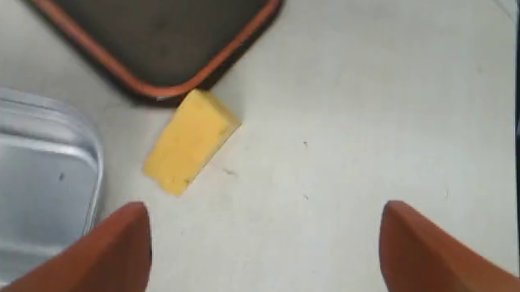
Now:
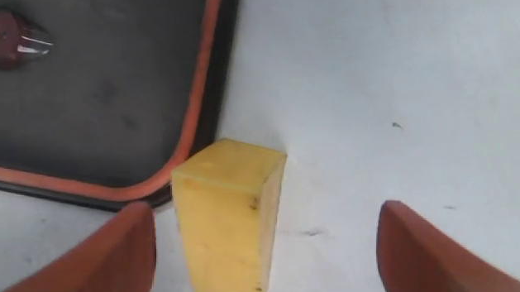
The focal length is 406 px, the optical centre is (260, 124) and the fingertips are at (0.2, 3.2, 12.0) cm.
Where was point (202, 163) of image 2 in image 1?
[205, 97]
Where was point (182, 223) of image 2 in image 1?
[174, 122]
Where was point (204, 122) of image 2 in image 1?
[210, 78]
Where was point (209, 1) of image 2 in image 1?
[254, 18]
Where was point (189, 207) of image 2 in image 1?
[185, 115]
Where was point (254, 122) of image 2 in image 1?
[234, 96]
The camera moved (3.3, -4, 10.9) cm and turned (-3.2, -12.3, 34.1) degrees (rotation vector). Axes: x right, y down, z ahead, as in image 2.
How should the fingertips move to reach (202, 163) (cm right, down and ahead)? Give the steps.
In image 1: (205, 97)
Lens distortion: small
With the camera's turn undone = (205, 97) rotated by (3.2, 12.3, -34.1) degrees = (275, 86)
Parallax in y = 86 − 163 = -77 px
Pixels from centre = 86 − 124 = -38 px
Depth = (focal length × move down − pixels from centre × move ahead) / parallax = (406 × (-4) − (-38) × 10.9) / (-77) = (-1624 − (-414.2)) / (-77) = -1209.8 / (-77) = 15.7 cm
Right of the camera = (x − centre x) × depth / focal length = (202 − 260) × 15.7 / 406 = -2.2 cm
Down from the camera = (y − centre y) × depth / focal length = (163 − 124) × 15.7 / 406 = 1.5 cm
Offset = (right, down, depth) − fingertips = (-2.2, 1.5, 15.7) − (0.2, 3.2, 12.0) = (-2.4, -1.7, 3.7) cm
If I closed now, would that point be between the fingertips? no
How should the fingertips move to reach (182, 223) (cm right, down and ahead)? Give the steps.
In image 1: (174, 122)
Lens distortion: small
With the camera's turn undone = (174, 122) rotated by (3.2, 12.3, -34.1) degrees = (264, 123)
Parallax in y = 123 − 223 = -100 px
Pixels from centre = 123 − 124 = -1 px
Depth = (focal length × move down − pixels from centre × move ahead) / parallax = (406 × (-4) − (-1) × 10.9) / (-100) = (-1624 − (-10.9)) / (-100) = -1613.1 / (-100) = 16.1 cm
Right of the camera = (x − centre x) × depth / focal length = (182 − 260) × 16.1 / 406 = -3.1 cm
Down from the camera = (y − centre y) × depth / focal length = (223 − 124) × 16.1 / 406 = 3.9 cm
Offset = (right, down, depth) − fingertips = (-3.1, 3.9, 16.1) − (0.2, 3.2, 12.0) = (-3.3, 0.7, 4.1) cm
If I closed now, would that point be between the fingertips? no
